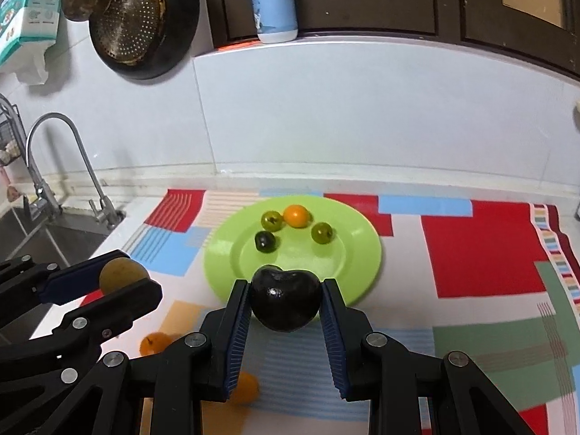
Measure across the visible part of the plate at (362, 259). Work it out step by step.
True size ~ 22.7 cm
Opposite edges: (204, 245), (382, 252)
Size in pixels = sqrt((382 - 204)**2 + (252 - 245)**2) = 178 px
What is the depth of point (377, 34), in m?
0.34
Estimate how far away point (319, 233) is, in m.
0.35
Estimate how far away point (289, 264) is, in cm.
33.9
